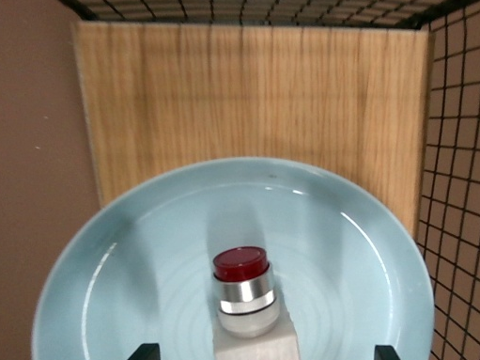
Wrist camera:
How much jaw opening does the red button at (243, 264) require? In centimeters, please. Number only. 2.4
